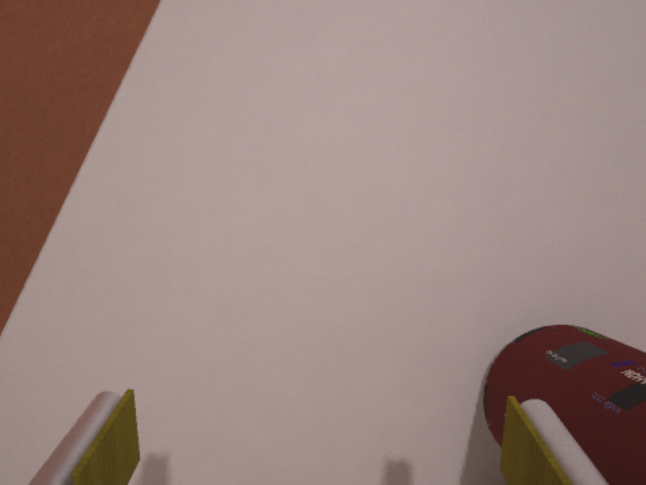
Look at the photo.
### Checking: how far is the can at (617, 406) from my camera right now? (Unit: millimeters) Leave out the unit.
150

### How far away from the viewer does the spot at pixel (150, 190) sit? (Unit: millimeters) Leave out the unit.
239

### I'd like to know the distance between the spot at pixel (294, 179) and the spot at pixel (607, 125). (Unit: millimeters) Leave out the unit.
138

